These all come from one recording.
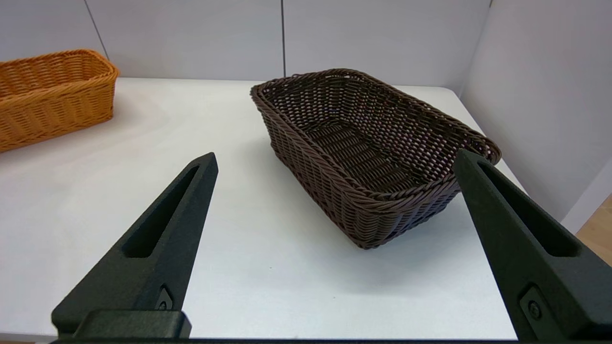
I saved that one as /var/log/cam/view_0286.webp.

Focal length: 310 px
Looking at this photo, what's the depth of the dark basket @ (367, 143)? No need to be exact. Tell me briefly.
Approximately 469 mm.
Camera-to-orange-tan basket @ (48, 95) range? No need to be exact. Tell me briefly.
450 mm from the camera.
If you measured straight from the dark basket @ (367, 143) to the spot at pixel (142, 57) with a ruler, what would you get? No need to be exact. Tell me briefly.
Best guess: 527 mm.
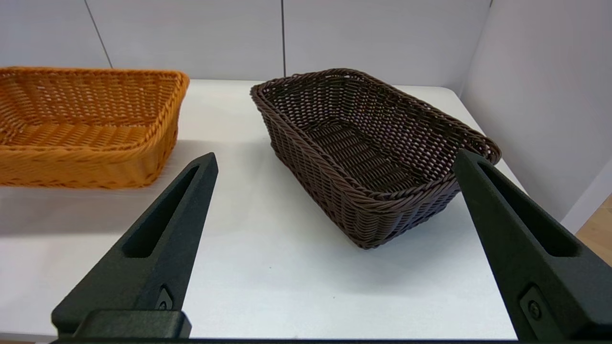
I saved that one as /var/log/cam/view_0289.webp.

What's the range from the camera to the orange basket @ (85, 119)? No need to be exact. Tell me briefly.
It's roughly 484 mm from the lens.
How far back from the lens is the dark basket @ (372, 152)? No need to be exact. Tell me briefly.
Somewhere near 454 mm.
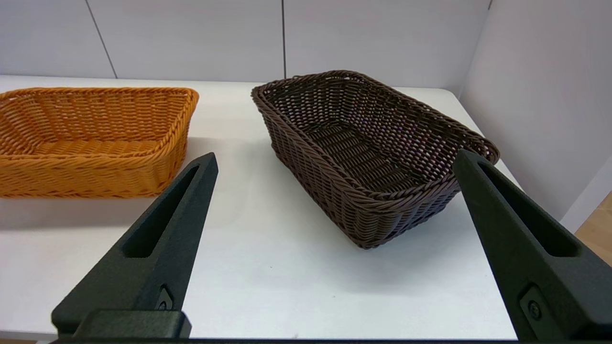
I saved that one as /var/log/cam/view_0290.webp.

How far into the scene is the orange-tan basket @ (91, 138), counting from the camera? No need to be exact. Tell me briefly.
Looks like 494 mm.
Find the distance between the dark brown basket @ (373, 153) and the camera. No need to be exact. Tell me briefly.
Around 457 mm.
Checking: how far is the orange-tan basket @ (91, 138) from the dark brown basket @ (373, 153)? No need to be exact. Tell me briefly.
I'd say 447 mm.
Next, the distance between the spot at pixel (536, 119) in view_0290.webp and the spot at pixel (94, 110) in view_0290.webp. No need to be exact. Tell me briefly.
Around 655 mm.
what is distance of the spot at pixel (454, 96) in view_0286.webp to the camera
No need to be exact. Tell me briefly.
It's roughly 610 mm from the lens.
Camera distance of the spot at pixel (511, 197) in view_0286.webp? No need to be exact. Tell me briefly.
Roughly 95 mm from the viewpoint.
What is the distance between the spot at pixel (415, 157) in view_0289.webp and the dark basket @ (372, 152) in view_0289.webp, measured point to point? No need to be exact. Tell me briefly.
The distance is about 63 mm.
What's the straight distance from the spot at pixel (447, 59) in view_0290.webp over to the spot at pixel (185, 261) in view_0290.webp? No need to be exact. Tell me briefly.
It comes to 658 mm.
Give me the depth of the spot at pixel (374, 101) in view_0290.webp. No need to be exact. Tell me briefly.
I'd estimate 465 mm.
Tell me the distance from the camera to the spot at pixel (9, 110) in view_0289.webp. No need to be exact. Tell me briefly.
Approximately 450 mm.
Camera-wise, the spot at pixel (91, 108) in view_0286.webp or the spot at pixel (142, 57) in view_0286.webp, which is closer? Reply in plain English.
The spot at pixel (91, 108) in view_0286.webp, by the look of it.
